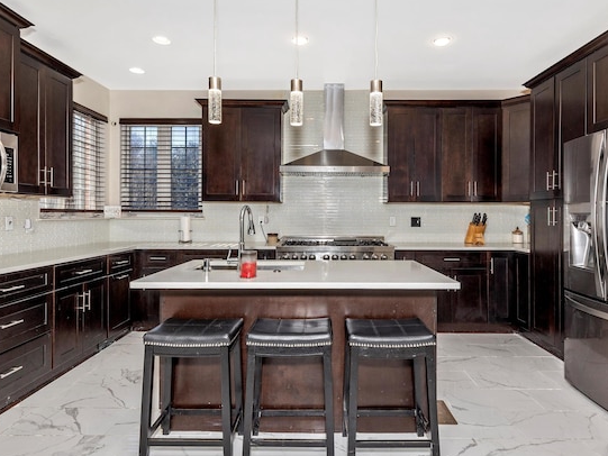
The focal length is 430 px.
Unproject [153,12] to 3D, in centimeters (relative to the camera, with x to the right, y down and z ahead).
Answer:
(-107, -153, 302)

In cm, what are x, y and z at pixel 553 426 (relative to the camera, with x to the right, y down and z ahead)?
(149, 119, 268)

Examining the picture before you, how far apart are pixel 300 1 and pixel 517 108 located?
9.56ft

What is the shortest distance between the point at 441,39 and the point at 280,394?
294 cm

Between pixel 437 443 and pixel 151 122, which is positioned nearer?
pixel 437 443

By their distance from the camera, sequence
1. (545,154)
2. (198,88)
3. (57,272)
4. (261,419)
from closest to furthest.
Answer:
(261,419) < (57,272) < (545,154) < (198,88)

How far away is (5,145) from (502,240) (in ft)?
16.2

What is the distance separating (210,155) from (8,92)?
209cm

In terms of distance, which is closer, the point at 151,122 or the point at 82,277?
the point at 82,277

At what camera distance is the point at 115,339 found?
4208 millimetres

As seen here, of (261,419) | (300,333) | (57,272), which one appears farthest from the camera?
(57,272)

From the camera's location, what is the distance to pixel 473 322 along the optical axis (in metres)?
4.61

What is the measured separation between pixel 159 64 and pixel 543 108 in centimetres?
359

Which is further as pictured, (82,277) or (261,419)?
(82,277)

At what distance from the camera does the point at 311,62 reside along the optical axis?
4.00 m

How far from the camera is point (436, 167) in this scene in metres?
4.82

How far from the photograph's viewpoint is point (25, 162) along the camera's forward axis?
324 centimetres

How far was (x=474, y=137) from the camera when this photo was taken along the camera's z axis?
4801 millimetres

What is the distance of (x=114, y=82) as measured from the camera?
471 cm

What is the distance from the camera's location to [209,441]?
2072 mm

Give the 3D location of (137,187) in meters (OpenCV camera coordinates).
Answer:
(-1.98, -0.49, 5.10)

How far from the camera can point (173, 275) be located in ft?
8.01

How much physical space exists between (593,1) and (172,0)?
2793mm
